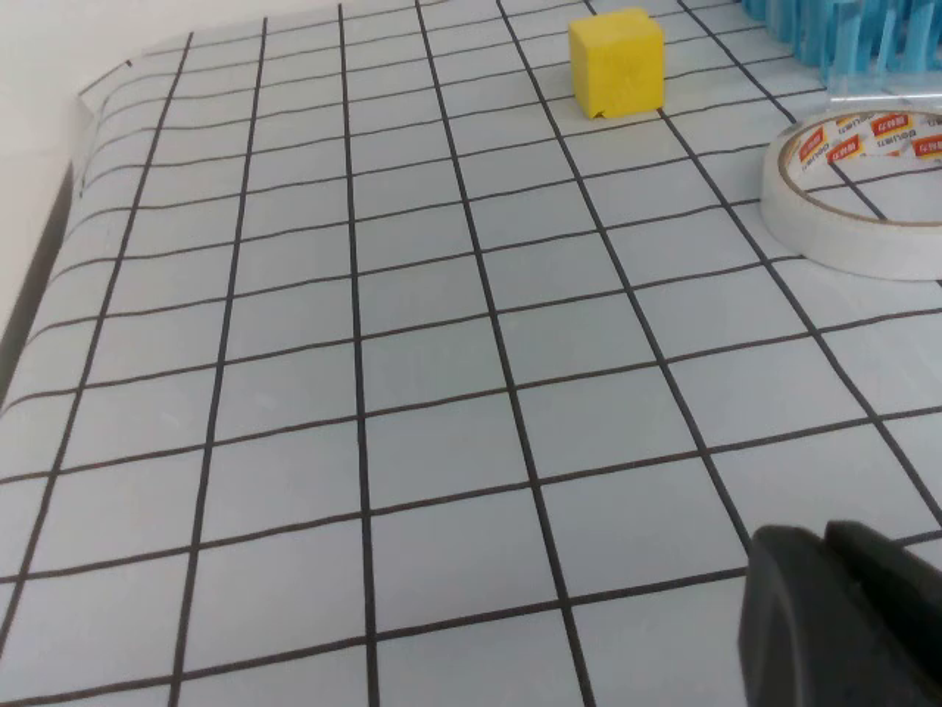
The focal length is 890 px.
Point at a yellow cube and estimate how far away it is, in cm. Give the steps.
Pixel: (615, 47)
Opposite edges: (571, 67), (662, 59)
Apparent size = sqrt((662 - 571)**2 + (67 - 59)**2) = 91 px
Real size ~ 4.6 cm
Distance = focal length * real size / apparent size = 890 * 4.6 / 91 = 45.0 cm
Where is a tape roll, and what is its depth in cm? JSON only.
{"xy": [848, 242], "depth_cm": 32.8}
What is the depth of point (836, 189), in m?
0.384
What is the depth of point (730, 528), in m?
0.252
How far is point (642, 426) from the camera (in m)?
0.287
